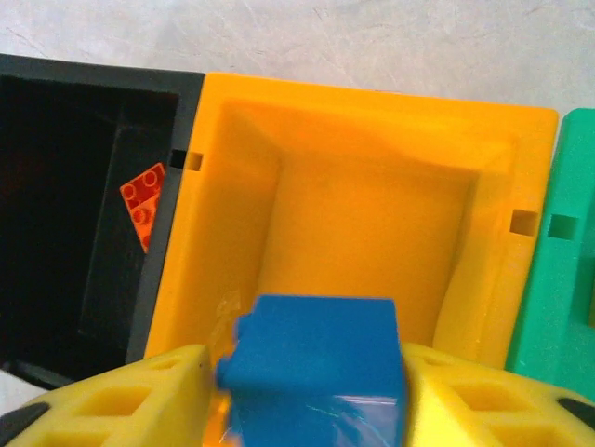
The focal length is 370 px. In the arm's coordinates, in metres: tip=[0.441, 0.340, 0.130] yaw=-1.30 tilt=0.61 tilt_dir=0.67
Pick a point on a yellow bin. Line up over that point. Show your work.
Yellow bin: pixel (372, 104)
Going straight down, the gripper lands at: (298, 362)
Gap right in the image ~ 0.019 m
Gap up in the image ~ 0.077 m
Image right, in the arm's axes = (cos(yaw), sin(yaw)) = (cos(-1.30), sin(-1.30)) = (0.267, -0.964)
Image up, in the arm's axes = (-sin(yaw), cos(yaw)) = (0.964, 0.267)
Move = gap right * image right + gap up * image up = 0.019 * (0.267, -0.964) + 0.077 * (0.964, 0.267) = (0.079, 0.002) m
Target = tip + move = (0.441, 0.340) + (0.079, 0.002) = (0.520, 0.342) m
Length of the move = sqrt(0.079**2 + 0.002**2) = 0.079 m
Lined up to begin with (within 0.02 m)? 0.079 >= 0.02, so no
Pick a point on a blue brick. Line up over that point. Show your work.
Blue brick: pixel (314, 358)
Going straight down, the gripper lands at: (298, 362)
Gap right in the image ~ 0.007 m
Gap up in the image ~ 0.004 m
Image right, in the arm's axes = (cos(yaw), sin(yaw)) = (cos(-1.30), sin(-1.30)) = (0.267, -0.964)
Image up, in the arm's axes = (-sin(yaw), cos(yaw)) = (0.964, 0.267)
Move = gap right * image right + gap up * image up = 0.007 * (0.267, -0.964) + 0.004 * (0.964, 0.267) = (0.006, -0.006) m
Target = tip + move = (0.441, 0.340) + (0.006, -0.006) = (0.447, 0.334) m
Length of the move = sqrt(0.006**2 + (-0.006)**2) = 0.008 m
Lined up to begin with (within 0.02 m)? 0.008 < 0.02, so yes
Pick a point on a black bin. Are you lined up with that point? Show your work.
Black bin: pixel (56, 278)
Going straight down, the gripper lands at: (298, 362)
Gap right in the image ~ -0.172 m
Gap up in the image ~ 0.017 m
Image right, in the arm's axes = (cos(yaw), sin(yaw)) = (cos(-1.30), sin(-1.30)) = (0.267, -0.964)
Image up, in the arm's axes = (-sin(yaw), cos(yaw)) = (0.964, 0.267)
Move = gap right * image right + gap up * image up = -0.172 * (0.267, -0.964) + 0.017 * (0.964, 0.267) = (-0.030, 0.170) m
Target = tip + move = (0.441, 0.340) + (-0.030, 0.170) = (0.411, 0.510) m
Length of the move = sqrt((-0.030)**2 + 0.170**2) = 0.173 m
Lined up (within 0.02 m)? 0.173 >= 0.02, so no
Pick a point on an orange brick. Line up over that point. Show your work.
Orange brick: pixel (141, 201)
Going straight down, the gripper lands at: (298, 362)
Gap right in the image ~ -0.117 m
Gap up in the image ~ 0.061 m
Image right, in the arm's axes = (cos(yaw), sin(yaw)) = (cos(-1.30), sin(-1.30)) = (0.267, -0.964)
Image up, in the arm's axes = (-sin(yaw), cos(yaw)) = (0.964, 0.267)
Move = gap right * image right + gap up * image up = -0.117 * (0.267, -0.964) + 0.061 * (0.964, 0.267) = (0.028, 0.129) m
Target = tip + move = (0.441, 0.340) + (0.028, 0.129) = (0.469, 0.469) m
Length of the move = sqrt(0.028**2 + 0.129**2) = 0.132 m
Lined up to begin with (within 0.02 m)? 0.132 >= 0.02, so no
